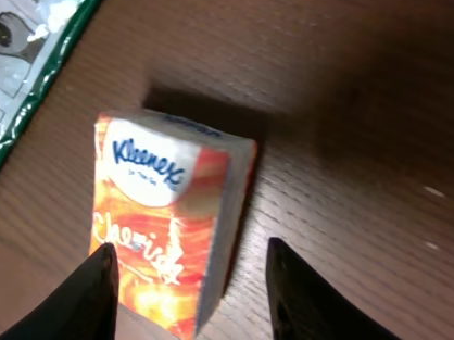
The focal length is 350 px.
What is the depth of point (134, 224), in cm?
11.8
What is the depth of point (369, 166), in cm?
11.3
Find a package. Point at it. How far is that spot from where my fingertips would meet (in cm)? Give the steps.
Where the fingertips would meet: at (184, 272), depth ≈ 9.5 cm
Package: at (174, 165), depth ≈ 10.8 cm
Forward = object depth − fingertip depth = 10.8 − 9.5 = 1.3 cm
Right of the fingertips ≈ -0.3 cm
Down from the fingertips ≈ -2.8 cm
Straight-line distance = √(forward² + right² + down²) = √(1.3² + (-0.3)² + (-2.8)²) = 3.1 cm
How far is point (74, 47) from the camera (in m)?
0.153
